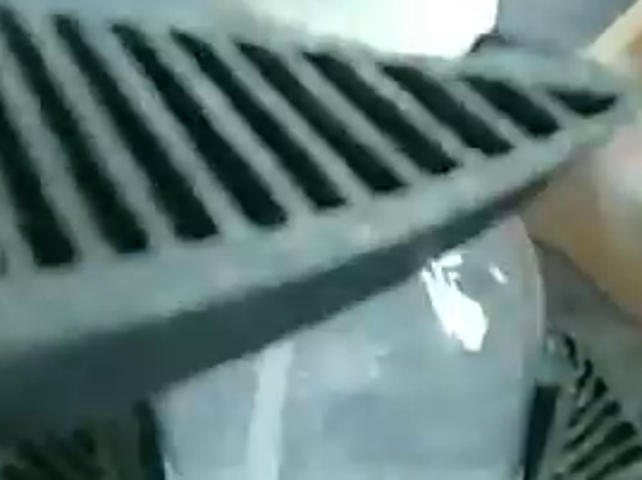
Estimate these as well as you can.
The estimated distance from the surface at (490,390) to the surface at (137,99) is 2.4 in.
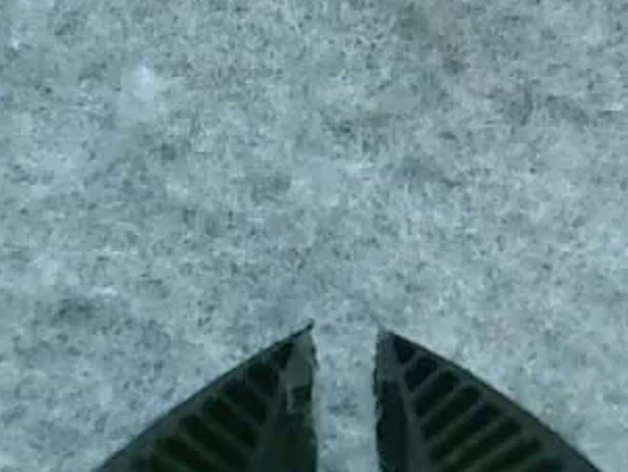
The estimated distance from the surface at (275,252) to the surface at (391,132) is 1.0 in.
